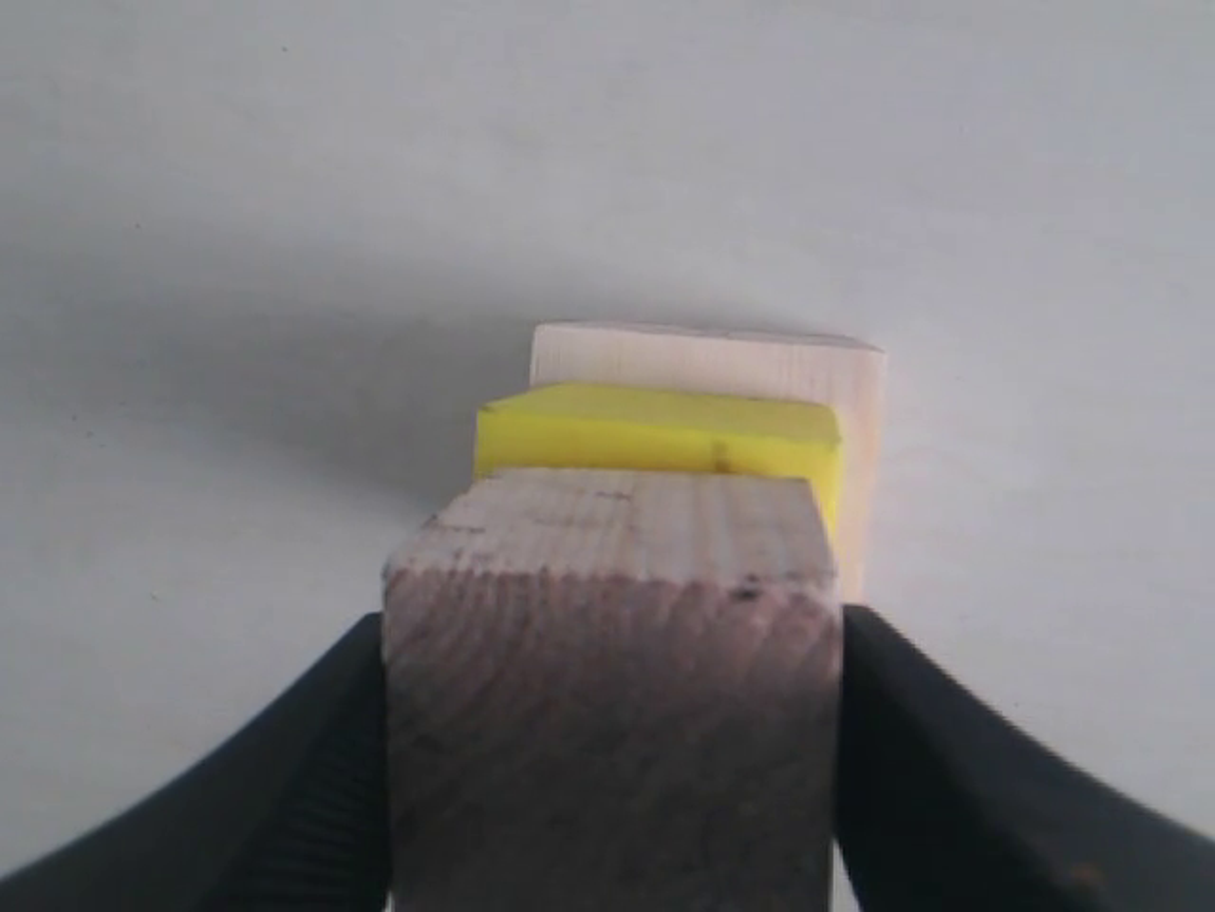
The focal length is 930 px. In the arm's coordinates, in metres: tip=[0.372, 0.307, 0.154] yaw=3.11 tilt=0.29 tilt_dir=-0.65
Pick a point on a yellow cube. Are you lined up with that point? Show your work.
Yellow cube: pixel (566, 426)
Going straight down, the gripper lands at: (615, 682)
Offset right in the picture ≈ -0.017 m
Offset up in the picture ≈ 0.025 m
Picture right, in the arm's axes = (cos(yaw), sin(yaw)) = (cos(3.11), sin(3.11)) = (-1.000, 0.032)
Picture up, in the arm's axes = (-sin(yaw), cos(yaw)) = (-0.032, -1.000)
Move = offset right × picture right + offset up × picture up = -0.017 × (-1.000, 0.032) + 0.025 × (-0.032, -1.000) = (0.016, -0.026) m
New position = tip + move = (0.372, 0.307) + (0.016, -0.026) = (0.388, 0.281) m
Distance to move = √(0.016² + (-0.026)²) = 0.031 m
Lined up (within 0.02 m)? 0.031 ≥ 0.02, so no
